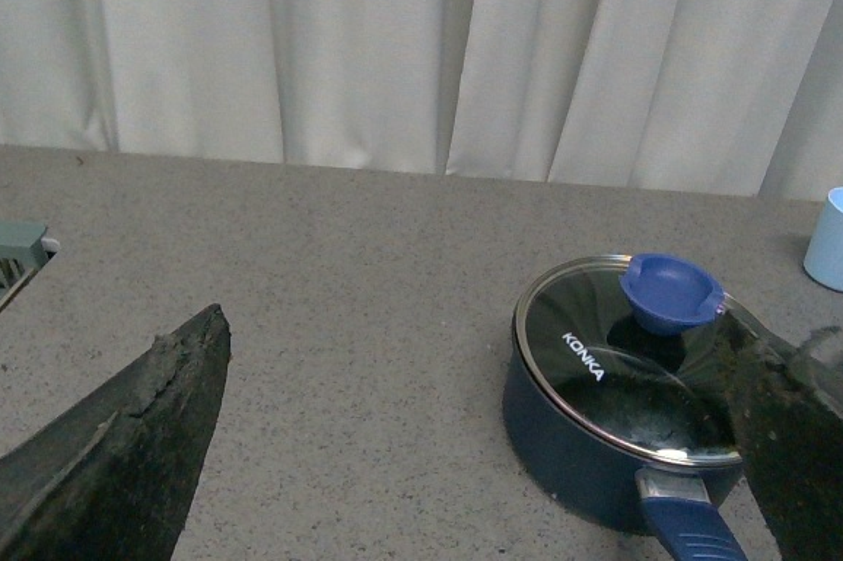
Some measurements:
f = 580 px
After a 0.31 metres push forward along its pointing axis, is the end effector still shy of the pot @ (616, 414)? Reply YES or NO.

NO

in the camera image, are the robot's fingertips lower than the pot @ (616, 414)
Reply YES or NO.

NO

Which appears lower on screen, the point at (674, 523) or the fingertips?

the point at (674, 523)

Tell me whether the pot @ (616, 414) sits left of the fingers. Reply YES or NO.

NO

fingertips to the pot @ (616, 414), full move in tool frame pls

right 0.102 metres, then down 0.187 metres, then forward 0.145 metres

